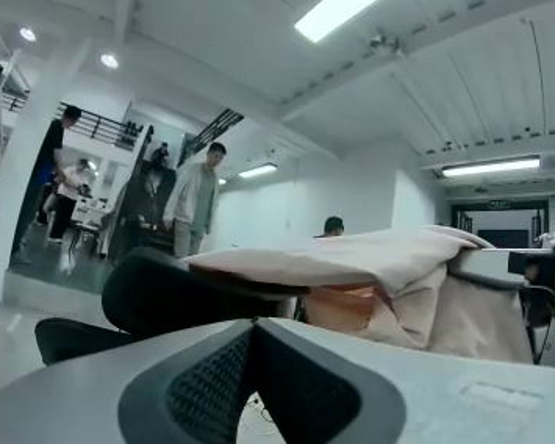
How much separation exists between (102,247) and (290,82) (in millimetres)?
3855

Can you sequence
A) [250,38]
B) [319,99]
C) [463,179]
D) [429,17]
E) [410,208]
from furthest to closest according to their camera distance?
1. [463,179]
2. [410,208]
3. [319,99]
4. [250,38]
5. [429,17]

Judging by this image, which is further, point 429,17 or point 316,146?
point 316,146

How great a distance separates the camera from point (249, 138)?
3.549m

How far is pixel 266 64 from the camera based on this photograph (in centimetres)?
210.3

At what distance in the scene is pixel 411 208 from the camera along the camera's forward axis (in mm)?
3089

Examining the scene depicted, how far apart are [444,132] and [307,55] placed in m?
2.008

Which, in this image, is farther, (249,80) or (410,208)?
(410,208)

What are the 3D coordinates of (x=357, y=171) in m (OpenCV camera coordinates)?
(1.146, -0.710, 3.259)

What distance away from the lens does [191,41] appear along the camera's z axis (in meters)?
1.859

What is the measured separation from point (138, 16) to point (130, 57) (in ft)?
1.436

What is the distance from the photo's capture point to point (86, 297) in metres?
1.883

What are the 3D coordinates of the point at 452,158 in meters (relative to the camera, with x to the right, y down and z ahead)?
(2.467, -0.826, 2.864)

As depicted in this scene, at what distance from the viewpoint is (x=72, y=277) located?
2.095 m

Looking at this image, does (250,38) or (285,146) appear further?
(285,146)

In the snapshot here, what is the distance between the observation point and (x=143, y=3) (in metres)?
1.381

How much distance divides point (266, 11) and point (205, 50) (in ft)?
2.766

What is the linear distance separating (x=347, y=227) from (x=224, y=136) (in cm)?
280.4

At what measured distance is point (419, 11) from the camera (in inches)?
47.05

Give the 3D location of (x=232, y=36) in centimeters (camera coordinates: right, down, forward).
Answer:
(-39.3, -170.6, 176.7)

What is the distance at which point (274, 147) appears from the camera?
162.20 inches

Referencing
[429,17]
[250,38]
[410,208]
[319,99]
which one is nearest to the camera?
[429,17]

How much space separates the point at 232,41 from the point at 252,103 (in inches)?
32.07
